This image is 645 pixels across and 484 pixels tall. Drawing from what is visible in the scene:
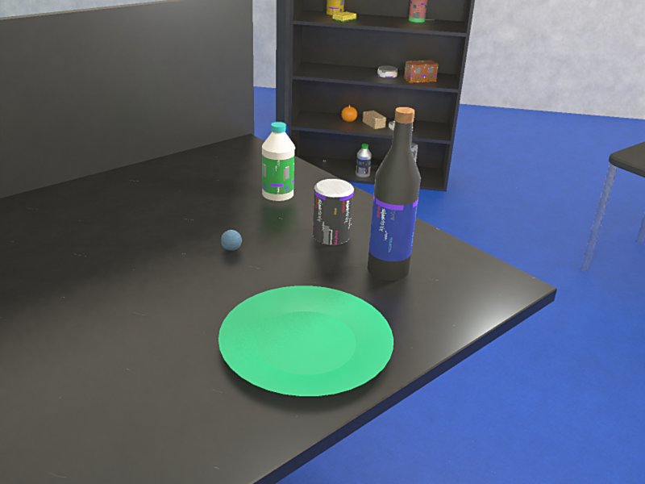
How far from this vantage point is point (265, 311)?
1065 mm

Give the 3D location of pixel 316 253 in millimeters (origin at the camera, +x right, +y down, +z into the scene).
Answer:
(-11, 22, 1244)

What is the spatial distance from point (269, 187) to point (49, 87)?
0.495m

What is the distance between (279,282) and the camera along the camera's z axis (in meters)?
1.154

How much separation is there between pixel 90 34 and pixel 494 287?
959mm

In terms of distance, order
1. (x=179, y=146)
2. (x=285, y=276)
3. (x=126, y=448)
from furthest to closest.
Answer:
(x=179, y=146), (x=285, y=276), (x=126, y=448)

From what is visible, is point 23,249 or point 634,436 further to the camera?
point 634,436

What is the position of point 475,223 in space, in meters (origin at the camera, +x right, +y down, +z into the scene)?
(0.642, -0.080, 2.777)

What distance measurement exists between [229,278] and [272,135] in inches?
14.41

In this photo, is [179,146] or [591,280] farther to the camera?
[591,280]

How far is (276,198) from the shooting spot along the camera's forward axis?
1424 millimetres

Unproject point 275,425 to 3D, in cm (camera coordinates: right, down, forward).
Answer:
(-6.2, 24.0, 86.6)

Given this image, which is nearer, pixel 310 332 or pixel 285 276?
pixel 310 332

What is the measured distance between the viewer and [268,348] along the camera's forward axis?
994mm

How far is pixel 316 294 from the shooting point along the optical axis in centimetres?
110.5

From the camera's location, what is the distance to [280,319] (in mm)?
1058

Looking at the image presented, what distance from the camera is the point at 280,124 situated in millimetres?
1376

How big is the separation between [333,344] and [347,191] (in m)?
0.333

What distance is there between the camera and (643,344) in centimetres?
211.3

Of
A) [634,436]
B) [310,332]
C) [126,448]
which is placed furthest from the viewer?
[634,436]

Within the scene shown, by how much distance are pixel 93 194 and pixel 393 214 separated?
27.13 inches

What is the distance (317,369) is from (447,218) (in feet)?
6.381

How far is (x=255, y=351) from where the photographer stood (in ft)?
3.230
